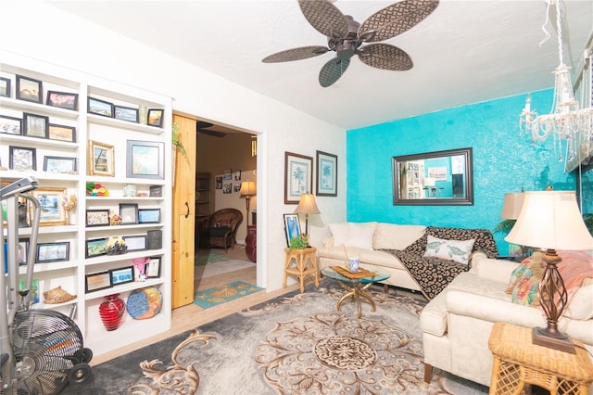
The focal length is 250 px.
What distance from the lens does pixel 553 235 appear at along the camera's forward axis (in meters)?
1.24

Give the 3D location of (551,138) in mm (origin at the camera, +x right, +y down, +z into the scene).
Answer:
(3289, -758, 3273)

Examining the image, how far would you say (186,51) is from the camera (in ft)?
8.24

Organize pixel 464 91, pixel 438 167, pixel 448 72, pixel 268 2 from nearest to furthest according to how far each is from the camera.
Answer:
pixel 268 2, pixel 448 72, pixel 464 91, pixel 438 167

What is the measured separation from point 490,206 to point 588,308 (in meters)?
2.73

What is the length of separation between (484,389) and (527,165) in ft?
9.98

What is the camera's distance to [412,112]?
164 inches

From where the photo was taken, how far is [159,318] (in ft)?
8.00

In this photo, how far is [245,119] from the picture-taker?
329cm

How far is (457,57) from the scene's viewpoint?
8.38 feet

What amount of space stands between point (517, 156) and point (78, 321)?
5.19 metres

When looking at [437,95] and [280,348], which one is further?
[437,95]

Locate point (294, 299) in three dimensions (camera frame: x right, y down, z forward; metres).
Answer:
(-0.03, 1.29, 3.24)

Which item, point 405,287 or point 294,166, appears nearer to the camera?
point 405,287

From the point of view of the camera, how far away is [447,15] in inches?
76.9

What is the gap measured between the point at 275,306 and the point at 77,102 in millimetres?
2722

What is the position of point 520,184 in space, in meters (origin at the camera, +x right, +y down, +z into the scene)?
(3.04, -0.18, 3.45)

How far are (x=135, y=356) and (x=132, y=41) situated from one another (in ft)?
9.00

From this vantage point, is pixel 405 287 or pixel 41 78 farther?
pixel 405 287

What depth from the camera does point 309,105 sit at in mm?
3873

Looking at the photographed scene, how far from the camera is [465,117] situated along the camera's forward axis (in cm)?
386

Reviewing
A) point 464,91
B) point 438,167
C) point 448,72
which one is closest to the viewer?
point 448,72

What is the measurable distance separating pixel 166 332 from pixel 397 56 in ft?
10.3
